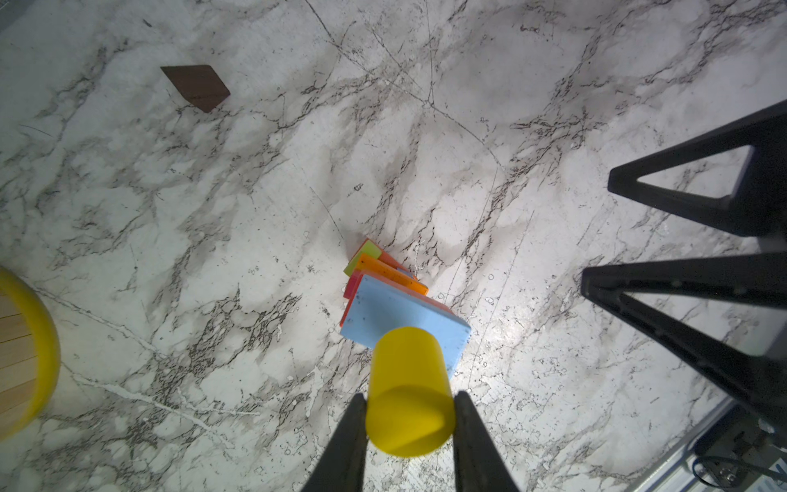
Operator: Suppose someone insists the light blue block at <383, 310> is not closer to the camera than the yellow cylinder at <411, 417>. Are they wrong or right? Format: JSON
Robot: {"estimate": "right"}
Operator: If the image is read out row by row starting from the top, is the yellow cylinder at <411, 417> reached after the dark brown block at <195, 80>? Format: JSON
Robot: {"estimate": "yes"}
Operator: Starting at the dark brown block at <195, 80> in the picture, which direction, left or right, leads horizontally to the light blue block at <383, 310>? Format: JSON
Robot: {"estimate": "right"}
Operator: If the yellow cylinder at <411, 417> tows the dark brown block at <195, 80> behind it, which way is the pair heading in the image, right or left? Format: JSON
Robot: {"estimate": "right"}
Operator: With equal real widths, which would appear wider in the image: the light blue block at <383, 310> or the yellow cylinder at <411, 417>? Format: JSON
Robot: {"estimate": "the yellow cylinder"}
